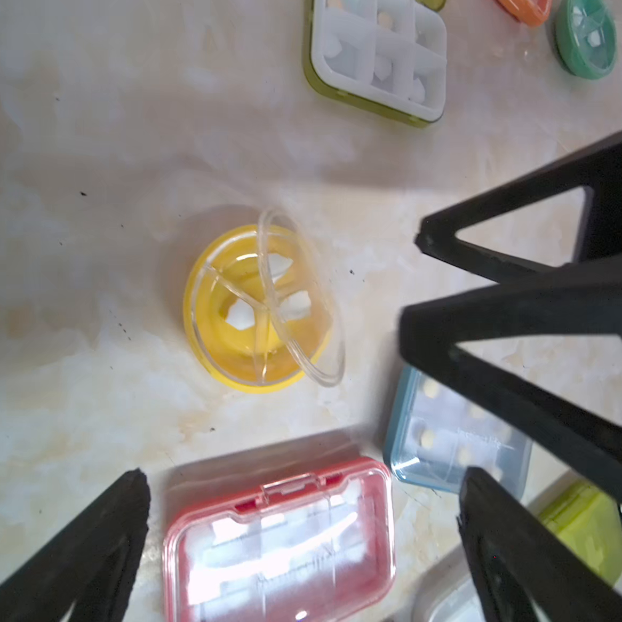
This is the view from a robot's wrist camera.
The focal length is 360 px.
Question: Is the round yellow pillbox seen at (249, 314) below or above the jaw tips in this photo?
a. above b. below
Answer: a

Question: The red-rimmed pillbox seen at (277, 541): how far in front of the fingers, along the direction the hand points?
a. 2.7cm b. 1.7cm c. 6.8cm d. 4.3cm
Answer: d

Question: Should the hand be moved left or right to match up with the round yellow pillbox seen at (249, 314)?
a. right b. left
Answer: b

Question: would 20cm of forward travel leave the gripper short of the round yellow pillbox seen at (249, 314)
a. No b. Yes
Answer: a

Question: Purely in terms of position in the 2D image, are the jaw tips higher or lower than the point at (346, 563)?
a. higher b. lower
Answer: a

